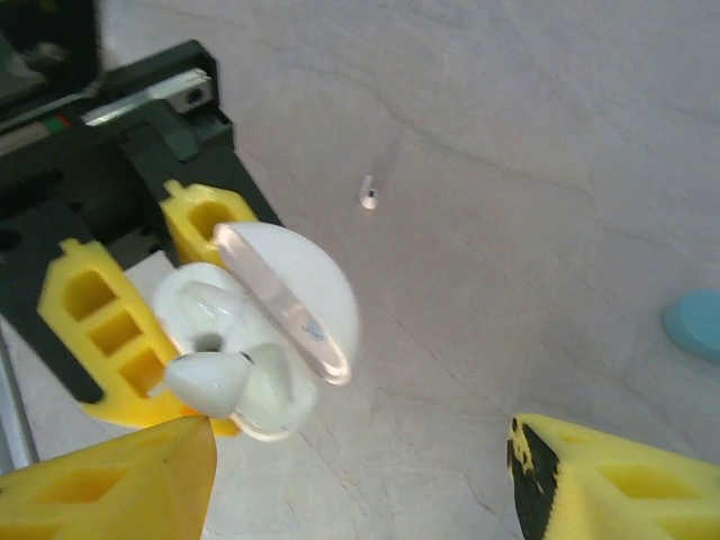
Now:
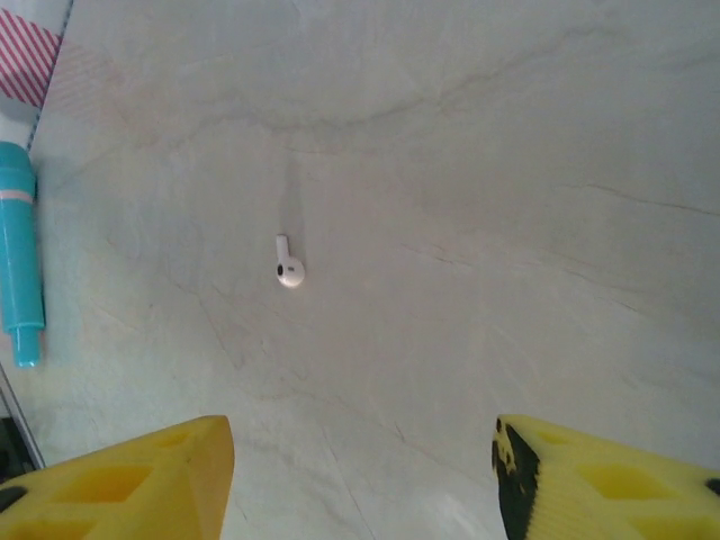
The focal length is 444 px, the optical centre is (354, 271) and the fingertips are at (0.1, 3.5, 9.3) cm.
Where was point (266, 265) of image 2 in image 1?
[346, 184]
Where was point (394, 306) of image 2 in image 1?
[428, 253]
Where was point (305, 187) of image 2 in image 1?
[400, 160]
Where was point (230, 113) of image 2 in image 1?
[362, 82]
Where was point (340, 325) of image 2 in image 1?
[386, 246]
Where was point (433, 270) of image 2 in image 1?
[460, 247]
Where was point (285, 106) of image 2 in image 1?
[407, 108]
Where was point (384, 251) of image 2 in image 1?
[435, 222]
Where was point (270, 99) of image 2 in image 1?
[398, 97]
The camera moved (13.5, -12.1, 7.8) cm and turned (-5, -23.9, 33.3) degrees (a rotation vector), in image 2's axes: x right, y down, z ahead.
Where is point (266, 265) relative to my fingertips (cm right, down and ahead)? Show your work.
Match in image 1: (346, 184)
Lens distortion: small
Corrected for the turn = (346, 184) rotated by (5, 23.9, -33.3) degrees = (467, 103)
Parallax in x = 467 − 266 = 201 px
Pixels from centre = 467 − 354 = 113 px
Depth = (focal length × move right − pixels from centre × move ahead) ÷ parallax = (444 × 13.5 − 113 × 7.8) ÷ 201 = (5994 − 881.4) ÷ 201 = 5112.6 ÷ 201 = 25.4 cm
Right of the camera = (x − centre x) × depth ÷ focal length = (266 − 354) × 25.4 ÷ 444 = -5.0 cm
Down from the camera = (y − centre y) × depth ÷ focal length = (265 − 271) × 25.4 ÷ 444 = -0.3 cm
Offset = (right, down, depth) − fingertips = (-5.0, -0.3, 25.4) − (0.1, 3.5, 9.3) = (-5.1, -3.8, 16.1) cm
Between the fingers? no
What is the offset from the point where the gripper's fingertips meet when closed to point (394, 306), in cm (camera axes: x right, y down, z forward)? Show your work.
Match in image 1: (428, 253)
Lens distortion: small
Corrected for the turn = (428, 253) rotated by (5, 23.9, -33.3) degrees = (596, 106)
Parallax in x = 596 − 394 = 202 px
Pixels from centre = 596 − 354 = 242 px
Depth = (focal length × move right − pixels from centre × move ahead) ÷ parallax = (444 × 13.5 − 242 × 7.8) ÷ 202 = (5994 − 1887.6) ÷ 202 = 4106.4 ÷ 202 = 20.3 cm
Right of the camera = (x − centre x) × depth ÷ focal length = (394 − 354) × 20.3 ÷ 444 = 1.8 cm
Down from the camera = (y − centre y) × depth ÷ focal length = (306 − 271) × 20.3 ÷ 444 = 1.6 cm
Offset = (right, down, depth) − fingertips = (1.8, 1.6, 20.3) − (0.1, 3.5, 9.3) = (1.7, -1.9, 11.0) cm
Between the fingers? no
